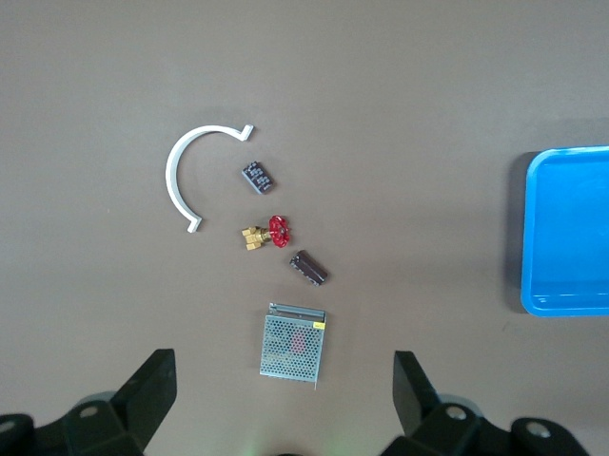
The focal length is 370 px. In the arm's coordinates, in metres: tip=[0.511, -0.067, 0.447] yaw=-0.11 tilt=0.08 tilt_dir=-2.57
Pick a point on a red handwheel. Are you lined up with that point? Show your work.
Red handwheel: at (278, 223)
Where the gripper would land: (318, 231)
Gap right in the picture ≈ -0.060 m
Gap up in the picture ≈ 0.018 m
Picture right, in the arm's axes = (cos(yaw), sin(yaw)) = (cos(-0.11), sin(-0.11)) = (0.994, -0.110)
Picture up, in the arm's axes = (-sin(yaw), cos(yaw)) = (0.110, 0.994)
Move = gap right · picture right + gap up · picture up = -0.060 · (0.994, -0.110) + 0.018 · (0.110, 0.994) = (-0.058, 0.024) m
Goal = tip + move = (0.511, -0.067) + (-0.058, 0.024) = (0.453, -0.043) m
Length of the move = √((-0.058)² + 0.024²) = 0.063 m
Lined up (within 0.02 m)? 0.063 ≥ 0.02, so no
